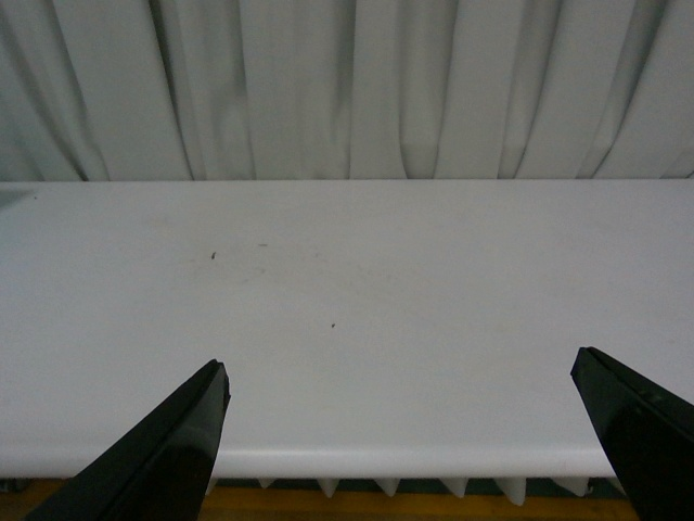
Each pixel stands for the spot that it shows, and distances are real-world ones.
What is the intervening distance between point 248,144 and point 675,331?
0.568 meters

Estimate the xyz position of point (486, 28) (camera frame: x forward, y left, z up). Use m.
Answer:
(0.542, -0.176, 0.300)

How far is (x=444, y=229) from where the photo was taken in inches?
23.08

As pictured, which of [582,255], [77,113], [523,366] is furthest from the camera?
[77,113]

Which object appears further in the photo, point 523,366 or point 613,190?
point 613,190

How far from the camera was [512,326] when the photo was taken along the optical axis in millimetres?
420

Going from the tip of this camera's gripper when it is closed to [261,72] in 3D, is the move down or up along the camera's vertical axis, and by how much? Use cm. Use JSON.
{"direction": "up", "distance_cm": 27.9}

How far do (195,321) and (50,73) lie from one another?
17.07 inches

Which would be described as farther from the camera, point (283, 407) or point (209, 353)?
point (209, 353)

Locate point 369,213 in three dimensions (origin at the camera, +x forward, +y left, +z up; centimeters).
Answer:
(62.2, -3.1, 7.5)

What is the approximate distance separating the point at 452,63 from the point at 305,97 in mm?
202

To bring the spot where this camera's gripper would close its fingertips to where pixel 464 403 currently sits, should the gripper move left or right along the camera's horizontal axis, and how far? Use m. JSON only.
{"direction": "right", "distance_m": 0.085}

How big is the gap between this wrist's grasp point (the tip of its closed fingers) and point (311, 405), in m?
0.261

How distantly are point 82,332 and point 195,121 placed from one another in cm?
33.8

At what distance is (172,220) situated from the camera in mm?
607

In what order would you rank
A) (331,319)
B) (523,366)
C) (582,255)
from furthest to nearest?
(582,255) → (331,319) → (523,366)

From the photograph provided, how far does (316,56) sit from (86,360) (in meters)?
0.448

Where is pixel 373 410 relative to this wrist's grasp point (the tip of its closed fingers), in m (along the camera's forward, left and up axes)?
(0.236, -0.013, -0.091)

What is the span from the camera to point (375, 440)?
1.038 feet

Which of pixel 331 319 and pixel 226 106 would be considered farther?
pixel 226 106

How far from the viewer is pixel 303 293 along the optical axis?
467 millimetres

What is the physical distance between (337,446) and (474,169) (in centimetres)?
47.9

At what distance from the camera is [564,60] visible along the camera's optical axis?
0.566 meters

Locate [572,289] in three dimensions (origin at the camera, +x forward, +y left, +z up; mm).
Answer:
(472, -247, -26)

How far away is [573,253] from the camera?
0.541 metres

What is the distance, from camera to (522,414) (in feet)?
1.088

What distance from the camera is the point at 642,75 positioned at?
57.6 centimetres
